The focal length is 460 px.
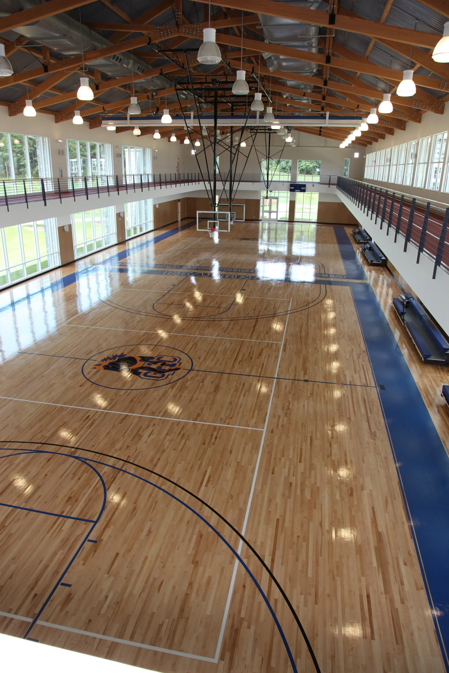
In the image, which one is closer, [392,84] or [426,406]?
[426,406]

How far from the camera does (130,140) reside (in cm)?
2962

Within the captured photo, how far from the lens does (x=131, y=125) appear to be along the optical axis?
22.8 m

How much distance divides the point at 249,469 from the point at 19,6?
1139cm

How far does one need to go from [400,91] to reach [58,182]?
12.5 metres

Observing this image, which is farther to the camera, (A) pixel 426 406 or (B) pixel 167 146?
(B) pixel 167 146

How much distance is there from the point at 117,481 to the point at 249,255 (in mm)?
19986

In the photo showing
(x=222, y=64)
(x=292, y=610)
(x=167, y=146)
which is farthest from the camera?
(x=167, y=146)

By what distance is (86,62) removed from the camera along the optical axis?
14.2 m

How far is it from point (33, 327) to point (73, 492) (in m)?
8.18

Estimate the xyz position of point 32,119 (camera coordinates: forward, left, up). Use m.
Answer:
(19.14, 7.97, 9.02)

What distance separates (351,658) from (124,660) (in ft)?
7.70

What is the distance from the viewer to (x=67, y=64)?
1442 centimetres

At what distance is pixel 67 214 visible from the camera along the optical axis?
18953 millimetres

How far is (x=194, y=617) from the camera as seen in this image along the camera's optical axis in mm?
5168

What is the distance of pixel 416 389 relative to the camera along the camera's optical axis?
10.6 metres

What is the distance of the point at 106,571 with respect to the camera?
5738 millimetres

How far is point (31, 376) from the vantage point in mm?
10914

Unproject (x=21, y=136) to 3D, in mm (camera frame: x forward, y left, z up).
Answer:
(18844, 8285, 8175)

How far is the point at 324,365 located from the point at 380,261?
45.4 ft

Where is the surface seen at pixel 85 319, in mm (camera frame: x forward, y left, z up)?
(14914, 4487, 563)

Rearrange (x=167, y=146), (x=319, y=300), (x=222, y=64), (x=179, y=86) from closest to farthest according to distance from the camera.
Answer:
(x=222, y=64) < (x=319, y=300) < (x=179, y=86) < (x=167, y=146)

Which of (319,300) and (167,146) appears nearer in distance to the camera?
(319,300)
